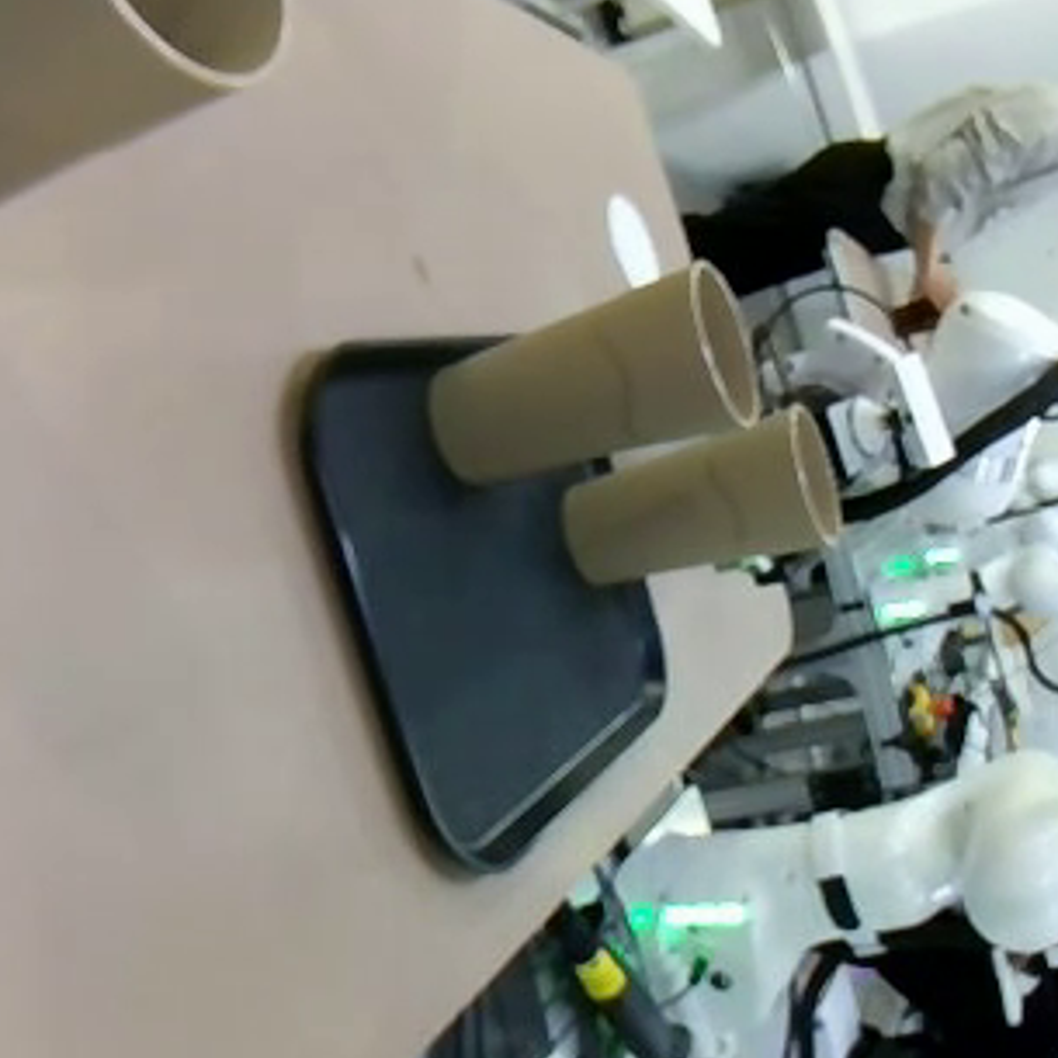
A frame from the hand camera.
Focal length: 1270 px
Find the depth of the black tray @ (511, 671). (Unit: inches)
26.8
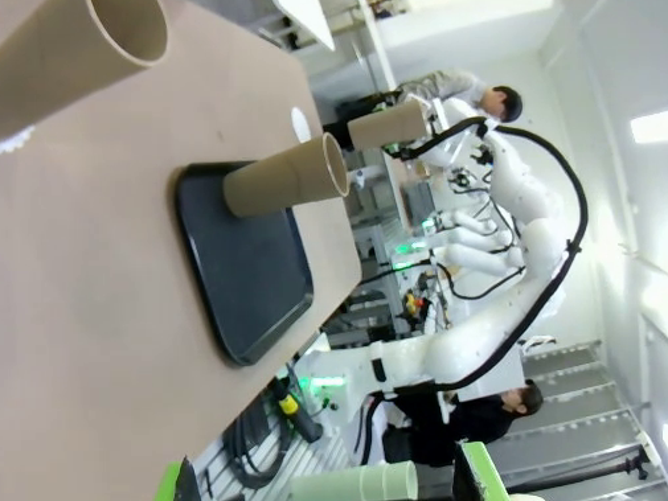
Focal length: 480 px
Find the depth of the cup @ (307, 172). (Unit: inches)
23.4
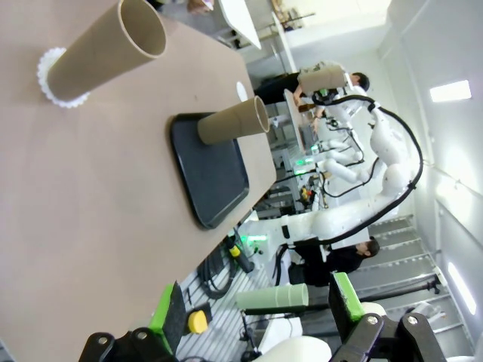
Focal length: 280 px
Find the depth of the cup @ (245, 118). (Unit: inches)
23.4
